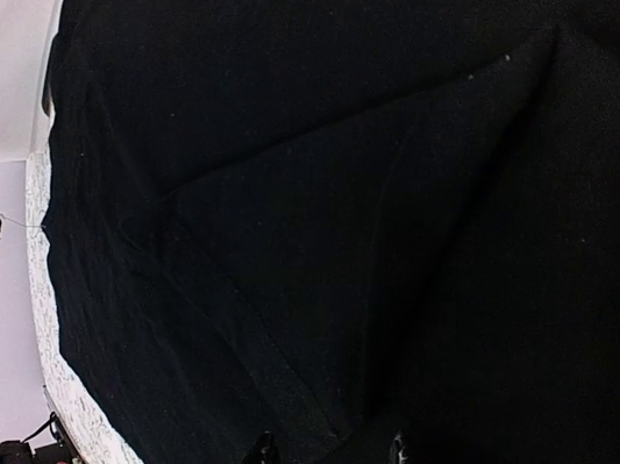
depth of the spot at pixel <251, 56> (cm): 13
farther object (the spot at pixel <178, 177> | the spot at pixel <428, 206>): spot at pixel <178, 177>
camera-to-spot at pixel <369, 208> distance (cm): 10
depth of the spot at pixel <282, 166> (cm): 13
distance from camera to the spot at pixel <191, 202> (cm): 16
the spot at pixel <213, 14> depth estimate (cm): 15
